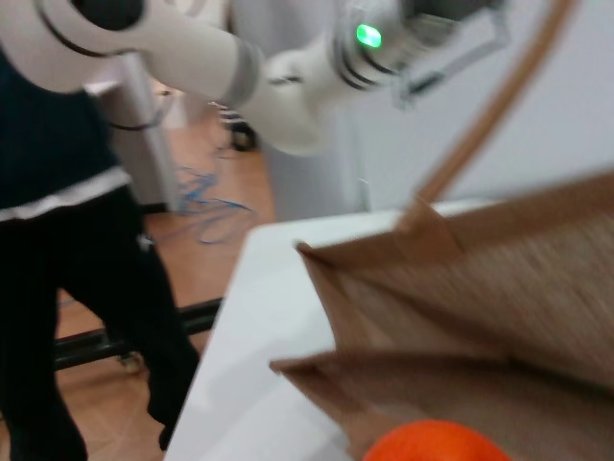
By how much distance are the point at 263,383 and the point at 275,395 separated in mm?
25

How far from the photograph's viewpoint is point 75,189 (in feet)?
3.09

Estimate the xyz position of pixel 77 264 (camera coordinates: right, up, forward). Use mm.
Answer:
(-412, -57, 1021)

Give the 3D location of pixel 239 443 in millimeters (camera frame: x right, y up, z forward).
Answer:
(-60, -171, 474)

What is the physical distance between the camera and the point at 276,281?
72.1 centimetres

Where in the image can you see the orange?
(431,444)

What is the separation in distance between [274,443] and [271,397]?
5.7cm

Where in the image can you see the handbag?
(498,307)

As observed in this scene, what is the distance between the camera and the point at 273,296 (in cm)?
68.8

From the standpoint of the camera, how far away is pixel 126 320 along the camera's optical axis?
112.2 cm

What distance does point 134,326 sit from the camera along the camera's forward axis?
113.4 centimetres

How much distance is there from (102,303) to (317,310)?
604mm

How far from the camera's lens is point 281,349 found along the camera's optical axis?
0.58 metres

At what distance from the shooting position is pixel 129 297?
43.10 inches

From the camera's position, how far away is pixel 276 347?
587mm
